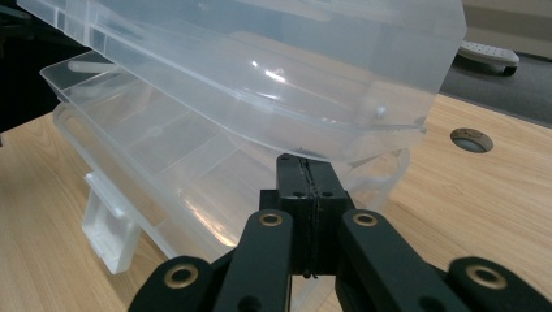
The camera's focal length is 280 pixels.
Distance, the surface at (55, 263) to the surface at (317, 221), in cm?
roughly 31.6 centimeters
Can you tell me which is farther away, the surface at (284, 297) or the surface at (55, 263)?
the surface at (55, 263)
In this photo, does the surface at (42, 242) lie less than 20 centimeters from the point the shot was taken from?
no
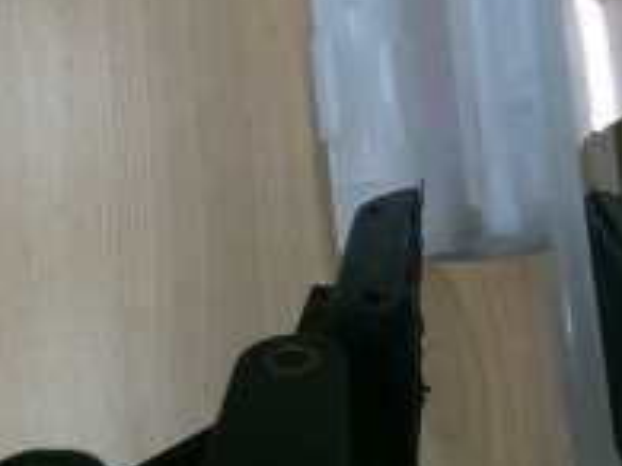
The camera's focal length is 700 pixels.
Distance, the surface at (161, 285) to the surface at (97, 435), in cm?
roughly 4.2 centimeters
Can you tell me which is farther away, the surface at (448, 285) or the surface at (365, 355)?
the surface at (448, 285)
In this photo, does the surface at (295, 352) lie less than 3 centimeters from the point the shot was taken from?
no
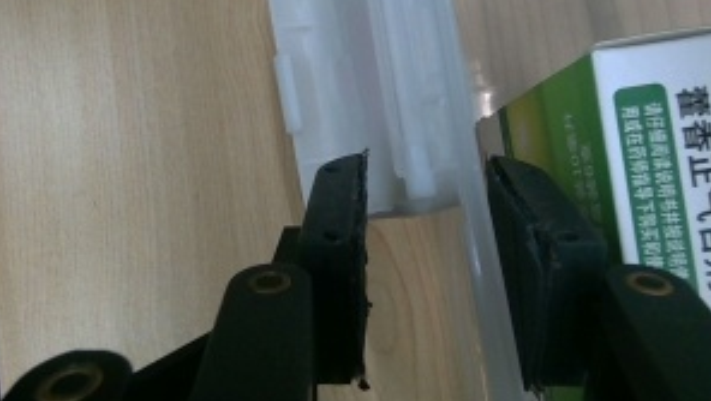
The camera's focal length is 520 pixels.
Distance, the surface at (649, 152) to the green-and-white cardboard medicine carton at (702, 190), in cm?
roughly 1.1 centimeters
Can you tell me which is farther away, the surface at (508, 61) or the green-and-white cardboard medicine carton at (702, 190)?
the surface at (508, 61)
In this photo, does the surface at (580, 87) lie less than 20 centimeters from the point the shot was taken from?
yes
